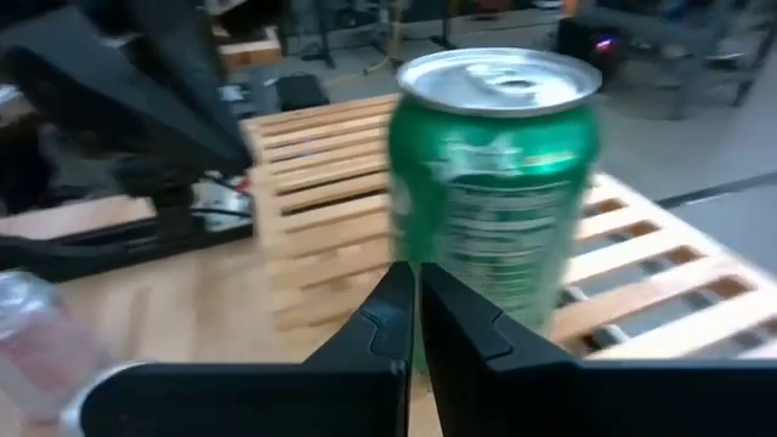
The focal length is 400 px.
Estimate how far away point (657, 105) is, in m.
2.918
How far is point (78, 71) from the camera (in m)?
0.132
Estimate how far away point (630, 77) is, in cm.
325.7
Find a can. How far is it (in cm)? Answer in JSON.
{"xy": [494, 129], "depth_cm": 12.7}
